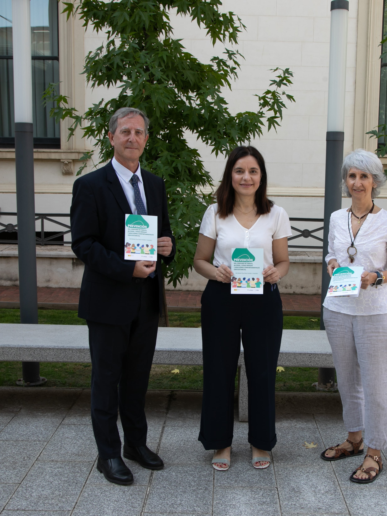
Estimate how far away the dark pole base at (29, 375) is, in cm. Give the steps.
Endpoints: (16, 380), (46, 380)
Actual size ≈ 28.5 cm
Size in pixels = 46 − 16 = 30 px
Focal length ≈ 570 px
Distance from the camera = focal length × actual size ÷ size in pixels = 570 × 28.5 ÷ 30 = 541.5 cm
